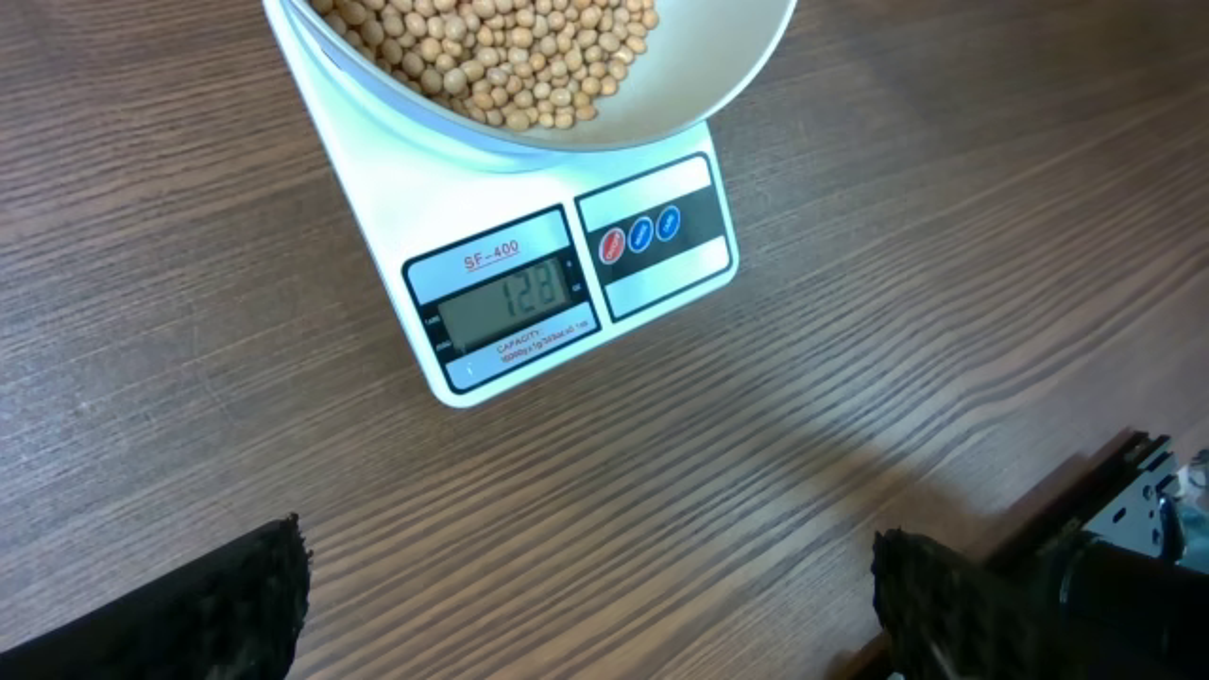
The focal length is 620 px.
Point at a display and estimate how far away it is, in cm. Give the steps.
Pixel: (493, 310)
Edge pixels: (448, 329), (563, 281)
Apparent span = sqrt((563 - 448)^2 + (329 - 281)^2) = 125 px
Actual span ≈ 5.0 cm
Distance = focal length * actual span / apparent span = 620 * 5.0 / 125 = 24.8 cm
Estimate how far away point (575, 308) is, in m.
0.256
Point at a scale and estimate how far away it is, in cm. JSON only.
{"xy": [543, 248], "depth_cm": 24.4}
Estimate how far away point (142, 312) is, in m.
0.208
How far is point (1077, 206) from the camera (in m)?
0.420
